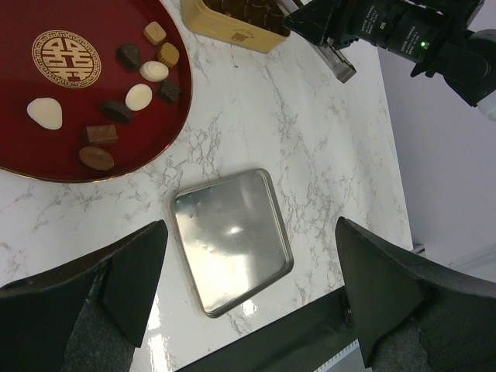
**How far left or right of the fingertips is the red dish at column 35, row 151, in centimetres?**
left by 23.2 cm

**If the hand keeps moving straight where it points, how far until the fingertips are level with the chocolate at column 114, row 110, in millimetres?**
approximately 219 mm

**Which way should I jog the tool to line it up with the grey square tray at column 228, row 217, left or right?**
left

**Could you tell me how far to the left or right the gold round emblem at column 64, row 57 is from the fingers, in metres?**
left by 0.219 m

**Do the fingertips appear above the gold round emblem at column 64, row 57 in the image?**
no

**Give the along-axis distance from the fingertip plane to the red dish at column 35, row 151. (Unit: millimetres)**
approximately 156 mm

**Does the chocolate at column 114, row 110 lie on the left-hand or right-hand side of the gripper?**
left

